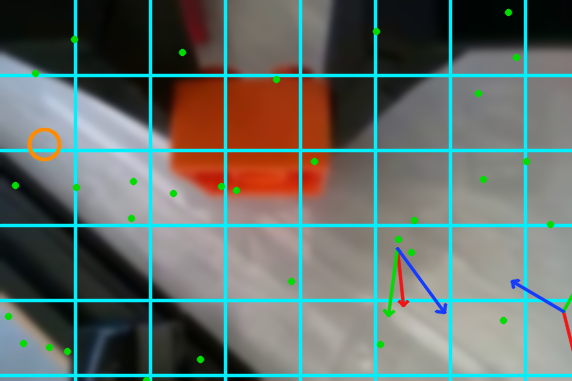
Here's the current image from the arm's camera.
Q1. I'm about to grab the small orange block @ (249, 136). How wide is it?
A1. ~3.3 centimetres

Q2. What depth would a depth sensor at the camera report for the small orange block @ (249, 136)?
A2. ~8.4 centimetres

